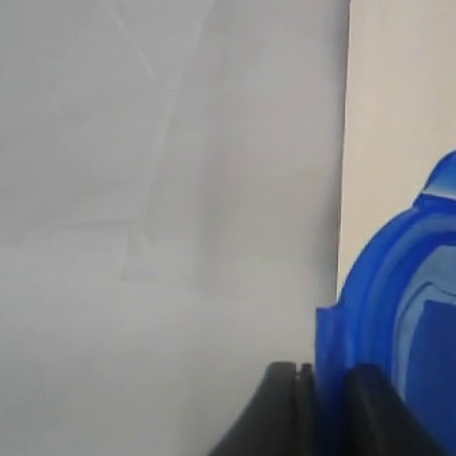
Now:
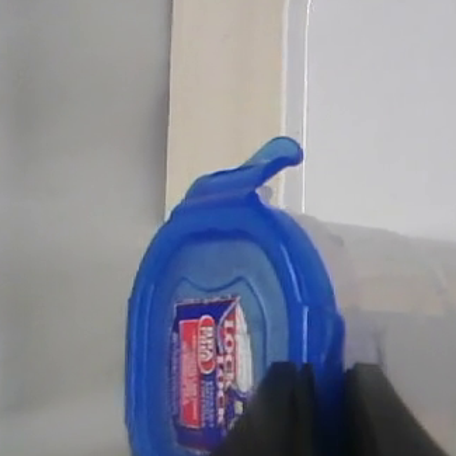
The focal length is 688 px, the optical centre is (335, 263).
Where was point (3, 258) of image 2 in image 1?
[185, 359]
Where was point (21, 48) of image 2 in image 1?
[211, 152]
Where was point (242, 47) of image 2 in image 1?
[437, 146]
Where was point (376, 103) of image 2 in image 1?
out of view
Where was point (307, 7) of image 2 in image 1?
out of view
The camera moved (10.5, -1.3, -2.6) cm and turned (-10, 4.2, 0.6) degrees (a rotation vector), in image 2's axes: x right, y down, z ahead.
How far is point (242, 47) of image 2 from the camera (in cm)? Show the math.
In image 1: (437, 146)
Lens distortion: small
With the camera's turn undone = (437, 146) rotated by (10, -4.2, -0.6) degrees = (387, 18)
Shift in x = 387 - 242 = 145 px
Pixels from centre = 387 - 335 = 52 px
Depth = (focal length * move right - pixels from centre * move ahead) / shift = (688 * 10.5 - 52 * (-2.6)) / 145 = (7224 - (-135.2)) / 145 = 7359.2 / 145 = 50.8 cm
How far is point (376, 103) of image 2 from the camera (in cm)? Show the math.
In image 1: out of view, so can't triangulate
Estimated depth ≈ 37.9 cm
